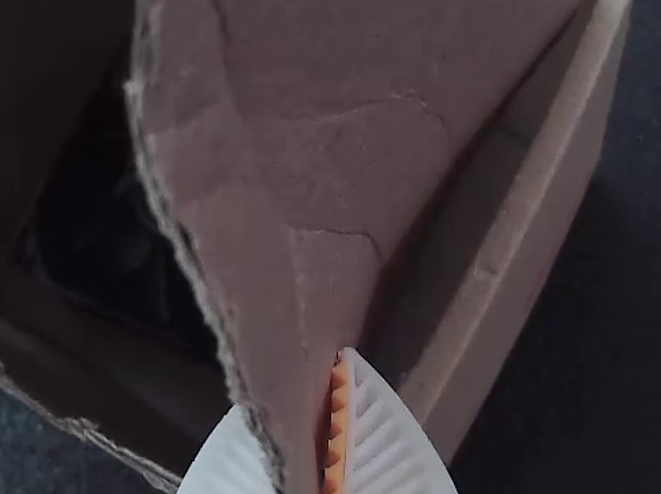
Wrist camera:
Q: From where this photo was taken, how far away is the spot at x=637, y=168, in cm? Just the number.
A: 20.8
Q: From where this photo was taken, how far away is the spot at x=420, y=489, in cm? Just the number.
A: 11.2
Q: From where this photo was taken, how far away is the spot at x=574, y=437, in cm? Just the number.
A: 18.3
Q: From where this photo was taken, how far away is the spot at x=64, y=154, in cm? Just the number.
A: 23.8
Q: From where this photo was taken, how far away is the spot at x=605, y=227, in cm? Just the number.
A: 20.4
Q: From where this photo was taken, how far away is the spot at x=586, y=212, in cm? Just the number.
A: 20.6
